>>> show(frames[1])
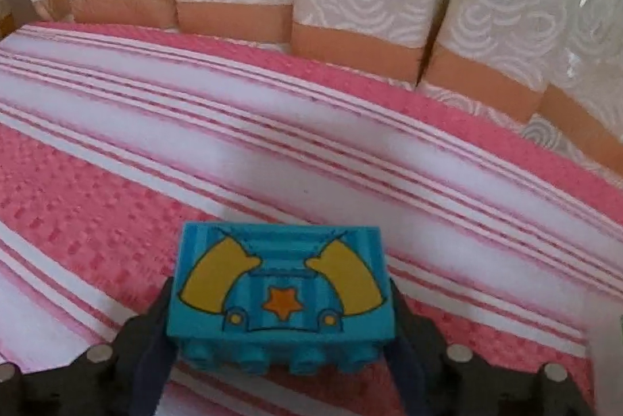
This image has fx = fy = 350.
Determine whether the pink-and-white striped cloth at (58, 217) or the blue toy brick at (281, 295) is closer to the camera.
Looks like the blue toy brick.
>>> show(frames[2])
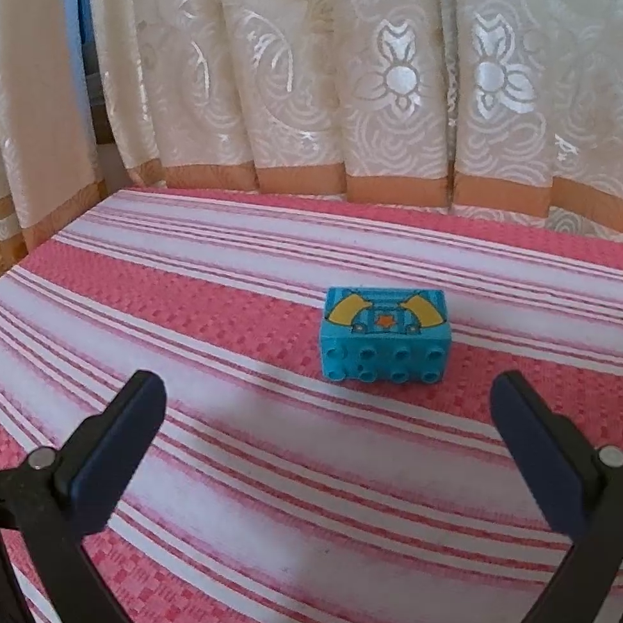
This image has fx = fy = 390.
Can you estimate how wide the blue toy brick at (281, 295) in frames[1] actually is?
Around 4.2 cm across.
